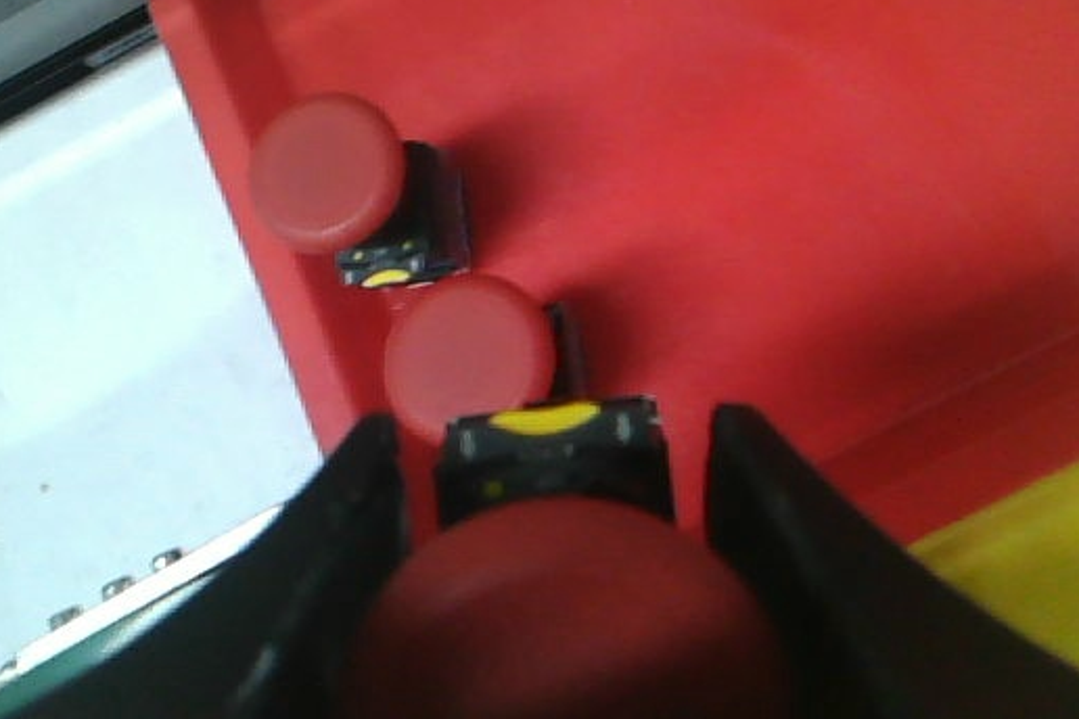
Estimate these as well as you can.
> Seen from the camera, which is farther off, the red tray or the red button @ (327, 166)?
the red tray
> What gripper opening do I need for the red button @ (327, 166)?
about 37 mm
